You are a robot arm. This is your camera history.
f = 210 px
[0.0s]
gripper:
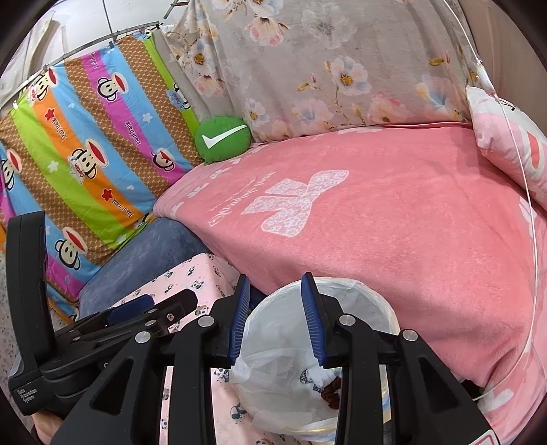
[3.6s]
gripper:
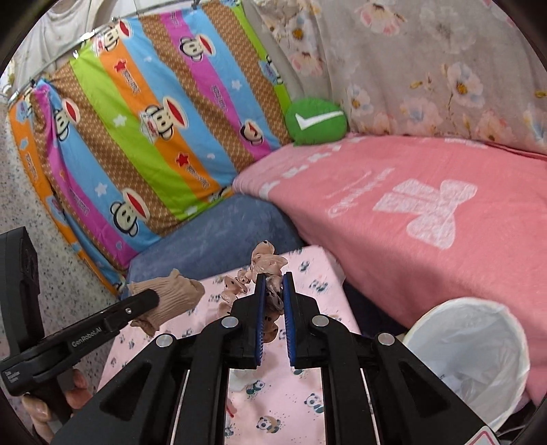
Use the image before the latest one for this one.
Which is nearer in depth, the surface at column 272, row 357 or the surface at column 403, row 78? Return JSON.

{"value": "surface at column 272, row 357"}

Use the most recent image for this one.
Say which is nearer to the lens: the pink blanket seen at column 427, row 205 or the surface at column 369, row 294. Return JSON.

{"value": "pink blanket seen at column 427, row 205"}

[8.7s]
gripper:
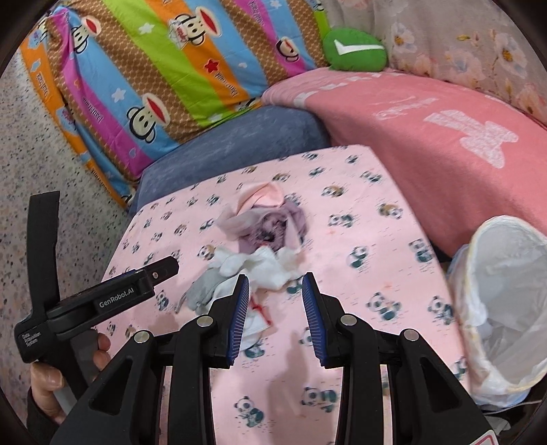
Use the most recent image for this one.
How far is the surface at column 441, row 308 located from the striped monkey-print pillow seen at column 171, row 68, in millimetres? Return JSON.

{"value_mm": 1048}

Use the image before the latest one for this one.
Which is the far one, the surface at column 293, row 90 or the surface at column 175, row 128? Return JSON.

{"value": "surface at column 293, row 90"}

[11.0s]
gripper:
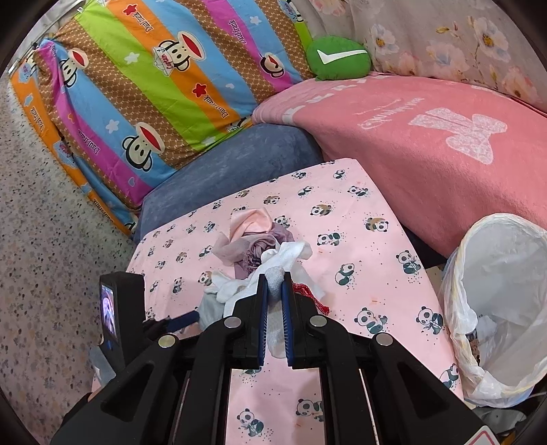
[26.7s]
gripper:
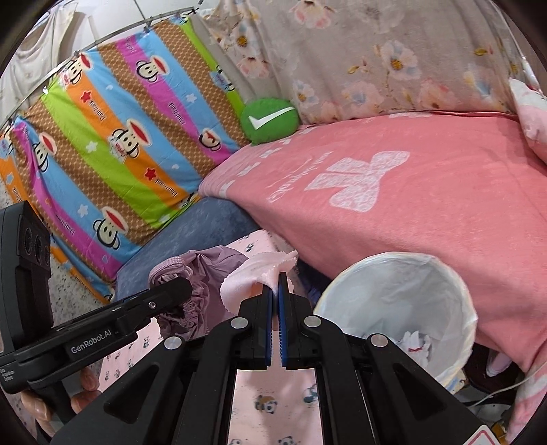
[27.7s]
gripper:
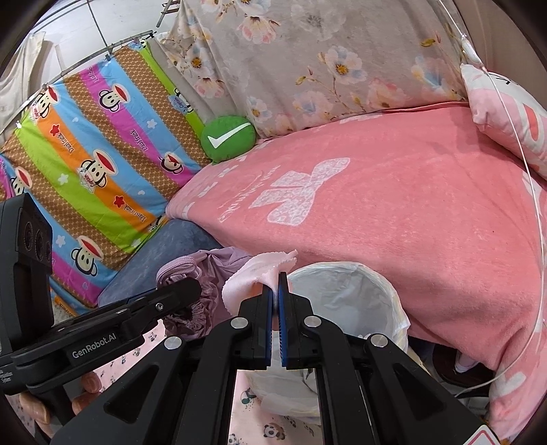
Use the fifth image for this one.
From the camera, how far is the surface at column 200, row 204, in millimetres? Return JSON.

{"value_mm": 1071}

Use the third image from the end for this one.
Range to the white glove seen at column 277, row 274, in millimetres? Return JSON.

{"value_mm": 118}

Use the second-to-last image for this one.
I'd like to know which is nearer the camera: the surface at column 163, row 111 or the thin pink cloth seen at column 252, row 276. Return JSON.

{"value": "thin pink cloth seen at column 252, row 276"}

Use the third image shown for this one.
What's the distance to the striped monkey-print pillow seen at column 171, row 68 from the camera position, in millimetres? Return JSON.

{"value_mm": 597}

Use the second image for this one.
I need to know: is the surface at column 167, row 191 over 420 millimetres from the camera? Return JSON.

{"value": true}

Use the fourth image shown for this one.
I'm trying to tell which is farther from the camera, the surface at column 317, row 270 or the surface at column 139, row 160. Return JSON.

{"value": "surface at column 139, row 160"}

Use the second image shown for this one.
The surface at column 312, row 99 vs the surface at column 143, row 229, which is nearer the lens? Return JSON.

{"value": "surface at column 143, row 229"}

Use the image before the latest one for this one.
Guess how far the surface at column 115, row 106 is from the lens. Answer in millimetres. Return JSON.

{"value_mm": 685}

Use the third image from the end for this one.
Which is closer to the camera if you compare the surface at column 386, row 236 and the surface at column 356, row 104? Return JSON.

{"value": "surface at column 386, row 236"}

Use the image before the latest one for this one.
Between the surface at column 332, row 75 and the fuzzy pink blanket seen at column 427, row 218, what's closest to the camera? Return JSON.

{"value": "fuzzy pink blanket seen at column 427, row 218"}

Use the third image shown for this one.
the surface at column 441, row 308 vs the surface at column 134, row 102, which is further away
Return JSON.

{"value": "surface at column 134, row 102"}

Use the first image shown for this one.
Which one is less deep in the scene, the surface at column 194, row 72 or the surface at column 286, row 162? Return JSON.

{"value": "surface at column 286, row 162"}

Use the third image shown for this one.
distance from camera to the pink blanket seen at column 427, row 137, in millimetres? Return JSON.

{"value_mm": 300}

